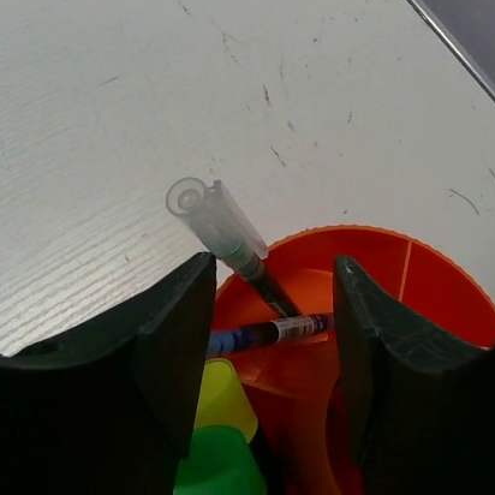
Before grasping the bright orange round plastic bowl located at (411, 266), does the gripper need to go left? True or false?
false
